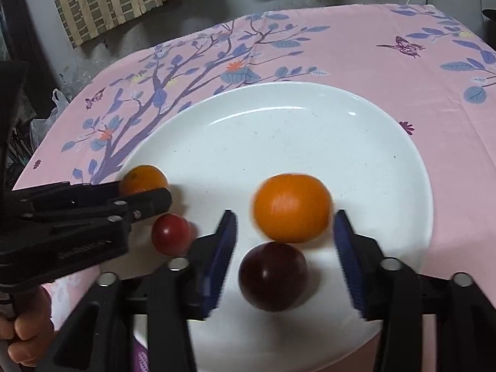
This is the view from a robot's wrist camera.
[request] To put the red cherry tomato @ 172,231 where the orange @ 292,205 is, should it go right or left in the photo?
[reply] right
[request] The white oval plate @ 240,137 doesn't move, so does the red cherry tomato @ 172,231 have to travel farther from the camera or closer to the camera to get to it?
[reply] farther
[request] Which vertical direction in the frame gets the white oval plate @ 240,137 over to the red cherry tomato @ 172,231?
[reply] down
